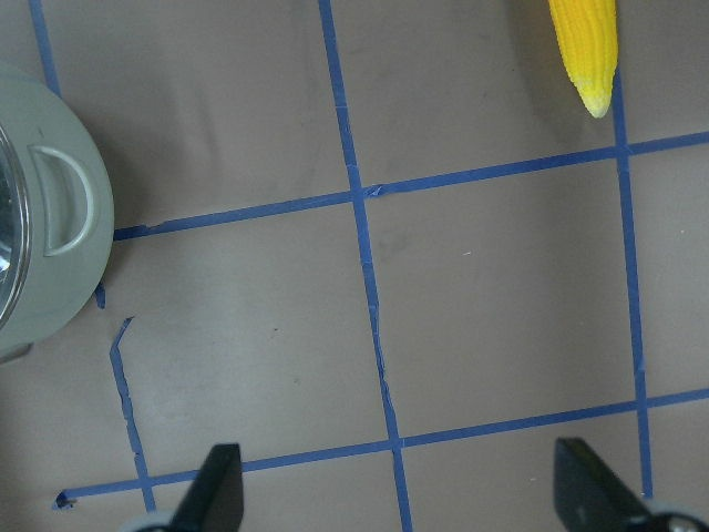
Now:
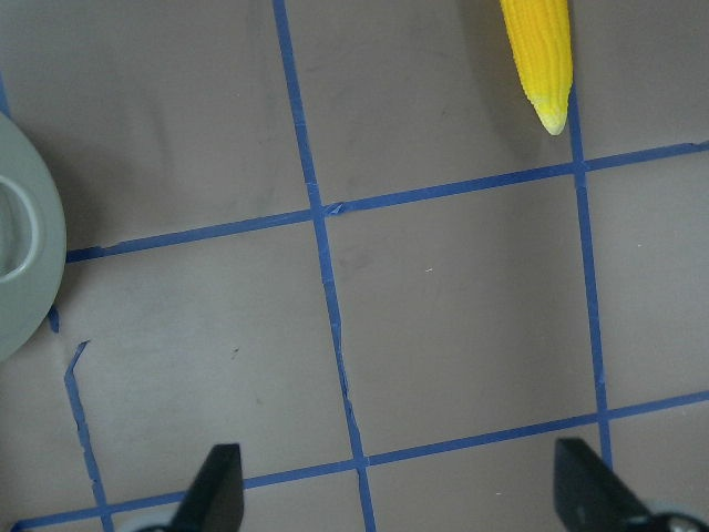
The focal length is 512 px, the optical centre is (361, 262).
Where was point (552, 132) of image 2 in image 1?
[595, 115]
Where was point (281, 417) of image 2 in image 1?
[318, 396]
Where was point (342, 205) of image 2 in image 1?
[382, 187]
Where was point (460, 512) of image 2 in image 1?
[493, 496]
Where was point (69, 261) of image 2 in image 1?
[116, 238]
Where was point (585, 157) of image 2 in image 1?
[628, 141]
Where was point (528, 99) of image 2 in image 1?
[572, 81]
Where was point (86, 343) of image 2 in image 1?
[131, 318]
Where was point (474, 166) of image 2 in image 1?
[515, 149]
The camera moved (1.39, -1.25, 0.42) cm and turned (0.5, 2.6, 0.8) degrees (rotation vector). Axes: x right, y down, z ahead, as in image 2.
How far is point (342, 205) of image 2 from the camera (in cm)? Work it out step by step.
Same point in image 1: (382, 187)
Lens distortion: small
With the camera's turn undone = (382, 187) rotated by (-0.5, -2.6, -0.8) degrees = (358, 191)
Shift in x = 358 - 342 = 16 px
Pixels from centre = 358 - 361 = -3 px
Depth = (focal length × move right - pixels from centre × move ahead) / shift = (512 × 1.39 - (-3) × 0.42) / 16 = (711.68 - (-1.26)) / 16 = 712.94 / 16 = 44.6 cm
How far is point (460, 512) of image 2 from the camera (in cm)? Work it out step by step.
Same point in image 1: (493, 496)
Lens distortion: small
With the camera's turn undone = (493, 496) rotated by (-0.5, -2.6, -0.8) degrees = (472, 497)
Shift in y = 497 - 512 = -15 px
Pixels from centre = 497 - 262 = 235 px
Depth = (focal length × move down - pixels from centre × move ahead) / shift = (512 × (-1.25) - 235 × 0.42) / (-15) = (-640 - 98.7) / (-15) = -738.7 / (-15) = 49.2 cm
